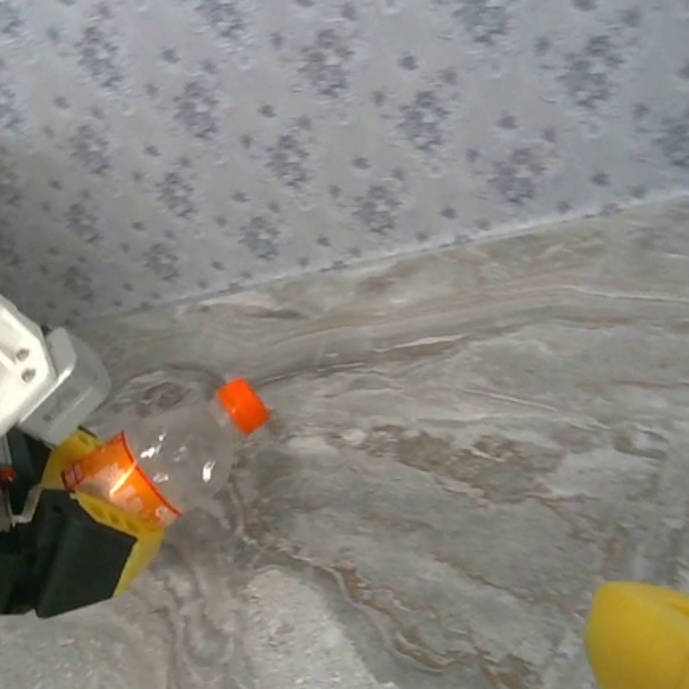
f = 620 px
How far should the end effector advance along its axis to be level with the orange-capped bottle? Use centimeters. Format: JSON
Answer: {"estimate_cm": 20.3}
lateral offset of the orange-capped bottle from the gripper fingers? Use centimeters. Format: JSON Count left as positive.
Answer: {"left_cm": 5.3}
